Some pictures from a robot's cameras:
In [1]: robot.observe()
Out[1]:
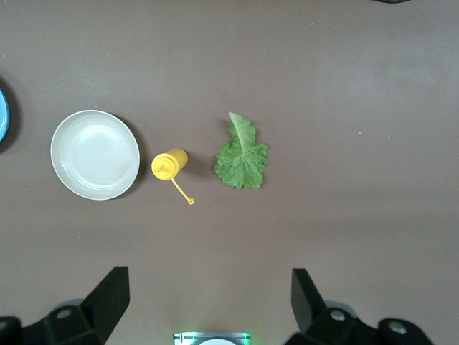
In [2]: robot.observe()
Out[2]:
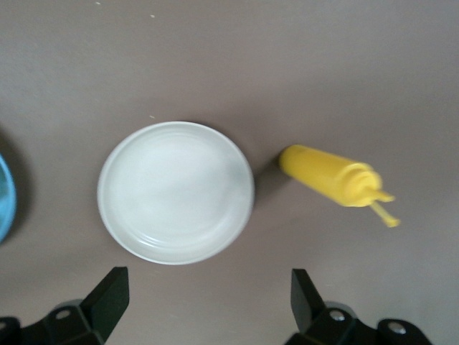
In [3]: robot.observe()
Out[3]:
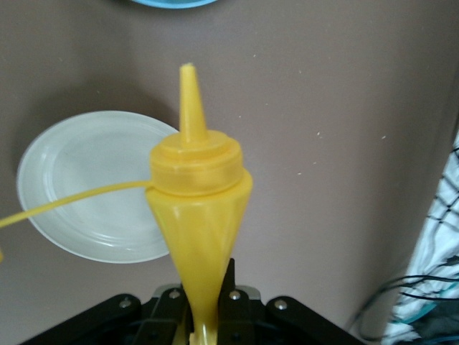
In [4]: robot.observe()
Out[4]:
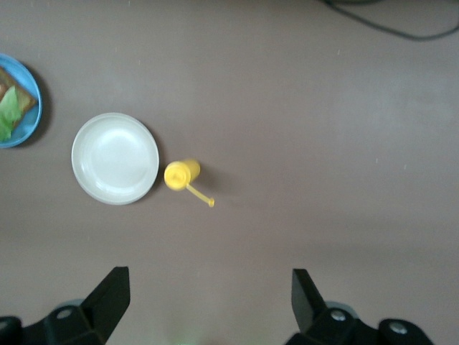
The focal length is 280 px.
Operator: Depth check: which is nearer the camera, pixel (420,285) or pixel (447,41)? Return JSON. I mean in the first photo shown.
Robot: {"result": "pixel (447,41)"}
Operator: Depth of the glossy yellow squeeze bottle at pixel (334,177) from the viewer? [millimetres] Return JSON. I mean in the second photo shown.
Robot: {"result_mm": 291}
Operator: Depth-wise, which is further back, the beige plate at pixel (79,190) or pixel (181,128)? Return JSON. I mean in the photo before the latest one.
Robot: {"result": "beige plate at pixel (79,190)"}
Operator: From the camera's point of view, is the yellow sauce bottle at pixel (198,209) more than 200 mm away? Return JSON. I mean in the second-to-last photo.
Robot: {"result": false}
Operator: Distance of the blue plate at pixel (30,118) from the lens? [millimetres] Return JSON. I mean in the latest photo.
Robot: {"result_mm": 624}
